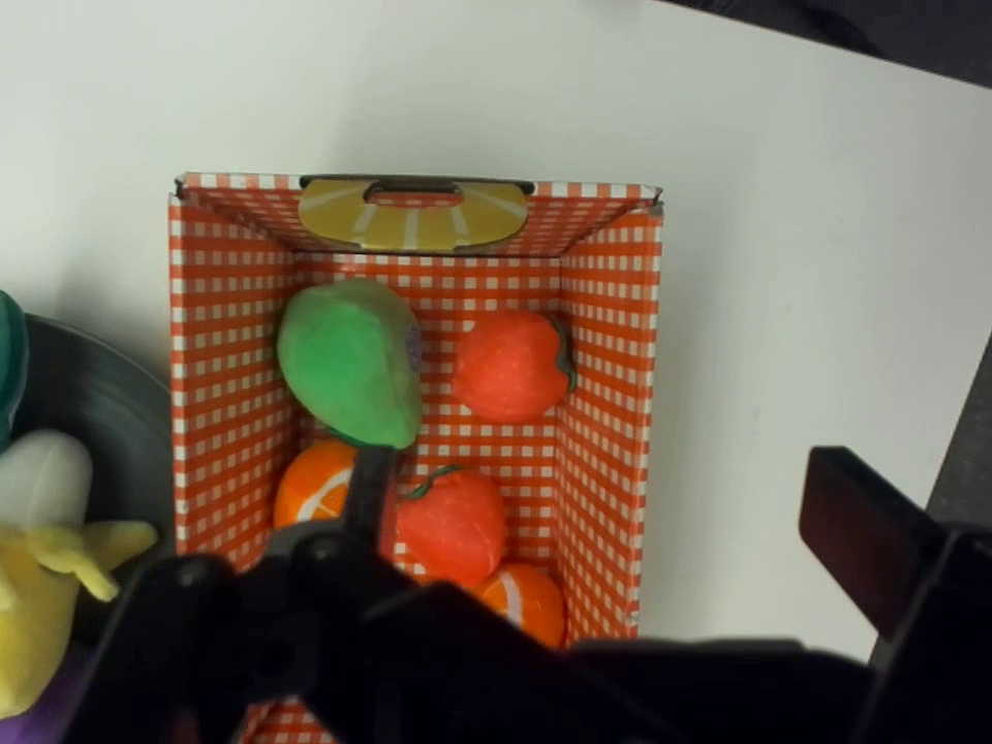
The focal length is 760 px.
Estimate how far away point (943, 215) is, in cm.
36.9
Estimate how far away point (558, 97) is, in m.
0.363
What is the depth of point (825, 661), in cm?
9.4
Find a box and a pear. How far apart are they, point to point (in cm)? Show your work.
Box: pixel (612, 412), depth ≈ 30.8 cm
Pear: pixel (350, 357), depth ≈ 31.9 cm
Gap across the image ≈ 11.0 cm
Depth gap = 31.9 − 30.8 = 1.1 cm
Total distance = √(gap across the image² + depth gap²) = √(11.0² + 1.1²) = 11.1 cm
